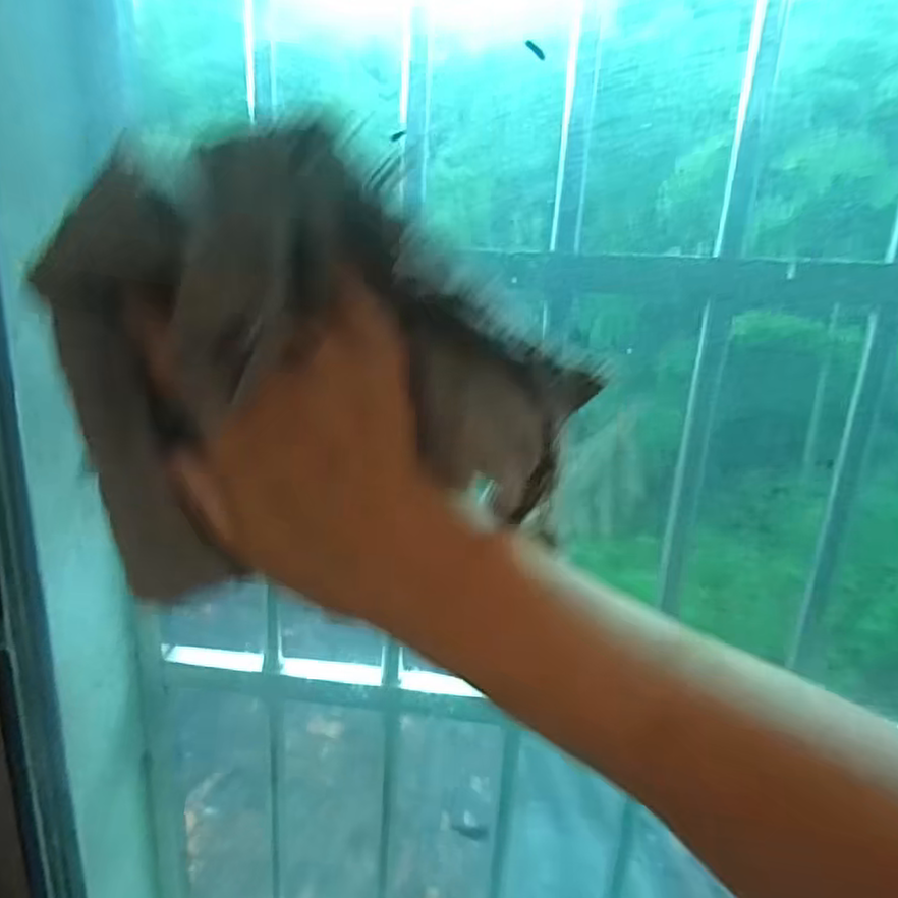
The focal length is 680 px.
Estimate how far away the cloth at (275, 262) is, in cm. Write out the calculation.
Endpoints: (97, 489), (600, 376)
Actual size ≈ 17.7 cm
Size in pixels = √((600 − 97)² + (489 − 376)²) = 516 px
Distance = focal length × actual size ÷ size in pixels = 680 × 17.7 ÷ 516 = 23.3 cm
